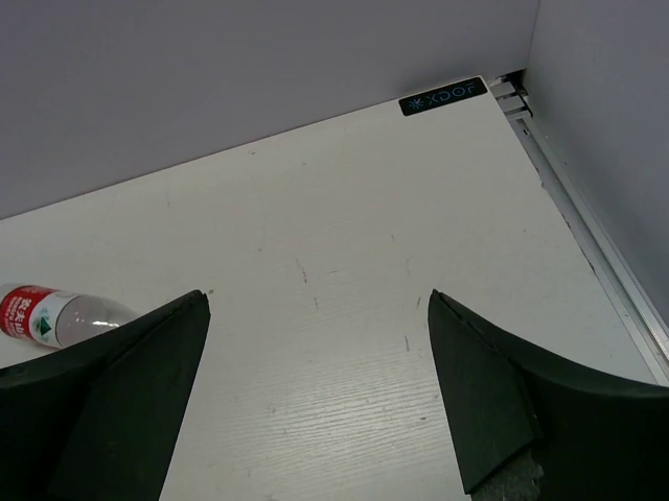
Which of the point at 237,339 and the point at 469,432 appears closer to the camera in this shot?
the point at 469,432

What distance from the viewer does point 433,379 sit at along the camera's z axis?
37.3 cm

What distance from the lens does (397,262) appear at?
1.437 feet

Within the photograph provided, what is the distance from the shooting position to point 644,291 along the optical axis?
1.234ft

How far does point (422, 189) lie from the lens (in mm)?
475

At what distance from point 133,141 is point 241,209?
6.88 inches

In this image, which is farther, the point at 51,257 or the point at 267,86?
the point at 51,257

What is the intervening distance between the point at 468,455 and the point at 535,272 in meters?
0.334

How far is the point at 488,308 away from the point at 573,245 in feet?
0.353

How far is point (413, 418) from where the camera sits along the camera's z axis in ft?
1.185

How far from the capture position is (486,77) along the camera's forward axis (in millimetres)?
547

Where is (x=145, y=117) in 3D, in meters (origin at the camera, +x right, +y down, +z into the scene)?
(-0.237, -0.175, 0.510)

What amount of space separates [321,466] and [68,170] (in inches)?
19.99

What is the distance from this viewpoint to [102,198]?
23.20 inches

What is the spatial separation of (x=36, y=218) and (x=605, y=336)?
28.99 inches

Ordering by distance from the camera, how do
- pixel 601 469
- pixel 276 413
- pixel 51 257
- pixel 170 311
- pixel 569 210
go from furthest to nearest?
1. pixel 51 257
2. pixel 569 210
3. pixel 276 413
4. pixel 170 311
5. pixel 601 469

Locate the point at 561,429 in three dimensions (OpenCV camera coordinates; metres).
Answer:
(0.037, 0.028, 0.066)

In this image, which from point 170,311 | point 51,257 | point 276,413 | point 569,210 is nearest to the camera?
point 170,311

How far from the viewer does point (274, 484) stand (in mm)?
361

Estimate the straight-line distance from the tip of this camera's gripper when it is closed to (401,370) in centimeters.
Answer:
26.0

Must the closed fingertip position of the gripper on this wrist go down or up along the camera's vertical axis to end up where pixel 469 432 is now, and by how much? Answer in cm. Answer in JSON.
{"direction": "down", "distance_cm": 3.0}

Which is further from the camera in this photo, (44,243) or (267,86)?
(44,243)

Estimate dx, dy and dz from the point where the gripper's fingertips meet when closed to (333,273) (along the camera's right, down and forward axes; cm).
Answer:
(0.5, 0.2, 29.9)

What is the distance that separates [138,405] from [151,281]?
1.453 ft

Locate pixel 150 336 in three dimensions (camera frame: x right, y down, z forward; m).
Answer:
(-0.045, 0.020, 0.100)

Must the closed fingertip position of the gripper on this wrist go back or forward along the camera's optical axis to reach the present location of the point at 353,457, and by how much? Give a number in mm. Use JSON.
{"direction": "forward", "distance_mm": 208}

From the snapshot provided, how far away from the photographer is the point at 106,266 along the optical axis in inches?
20.75
